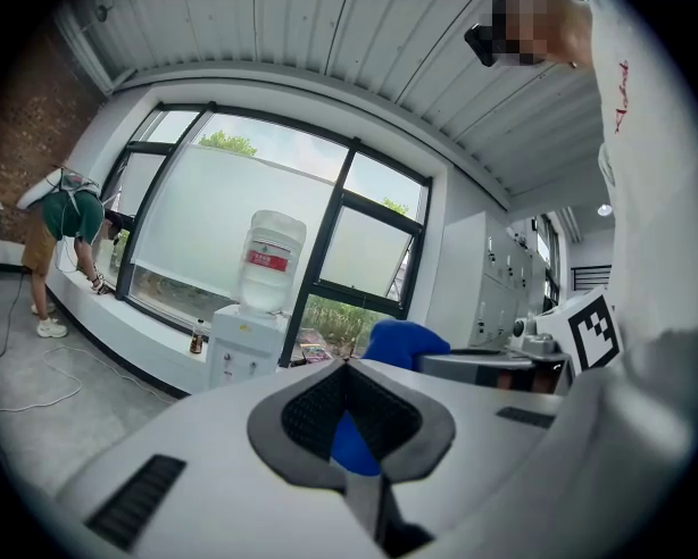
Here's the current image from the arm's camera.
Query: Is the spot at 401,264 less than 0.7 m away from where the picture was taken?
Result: No.
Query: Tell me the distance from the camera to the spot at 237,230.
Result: About 1.25 m.
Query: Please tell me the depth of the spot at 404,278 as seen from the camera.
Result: About 1.69 m.
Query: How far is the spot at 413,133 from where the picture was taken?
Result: About 1.33 m.
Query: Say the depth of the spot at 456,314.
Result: About 1.04 m.
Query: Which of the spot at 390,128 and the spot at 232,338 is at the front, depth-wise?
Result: The spot at 232,338.
